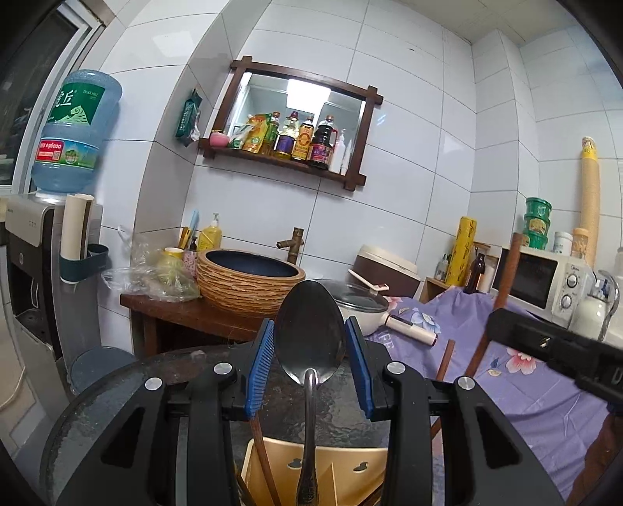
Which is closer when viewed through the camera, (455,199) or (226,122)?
(226,122)

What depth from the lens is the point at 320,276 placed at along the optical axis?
3.707 feet

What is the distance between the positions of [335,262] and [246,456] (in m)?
1.026

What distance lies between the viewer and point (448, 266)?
3.574 feet

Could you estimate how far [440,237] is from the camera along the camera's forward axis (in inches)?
46.85

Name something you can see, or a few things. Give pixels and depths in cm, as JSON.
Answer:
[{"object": "metal spoon", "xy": [310, 334], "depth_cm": 11.2}, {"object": "tan utensil holder", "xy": [342, 463], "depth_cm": 15.3}]

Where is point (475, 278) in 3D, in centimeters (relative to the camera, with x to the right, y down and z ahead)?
(74.1, 7.2, 89.4)

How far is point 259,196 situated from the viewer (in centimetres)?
102.8

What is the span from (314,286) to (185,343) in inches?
32.16

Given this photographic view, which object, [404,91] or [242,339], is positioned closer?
[242,339]

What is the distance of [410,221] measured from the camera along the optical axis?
1.146 meters

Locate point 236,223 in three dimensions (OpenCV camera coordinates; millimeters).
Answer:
(-337, -174, 1033)

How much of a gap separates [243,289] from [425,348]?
0.590 meters

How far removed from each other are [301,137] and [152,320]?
0.902 metres

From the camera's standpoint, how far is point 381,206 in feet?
3.649

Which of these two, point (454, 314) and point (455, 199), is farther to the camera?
point (455, 199)

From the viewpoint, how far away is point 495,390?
485 mm

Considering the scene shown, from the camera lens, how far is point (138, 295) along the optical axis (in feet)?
1.985
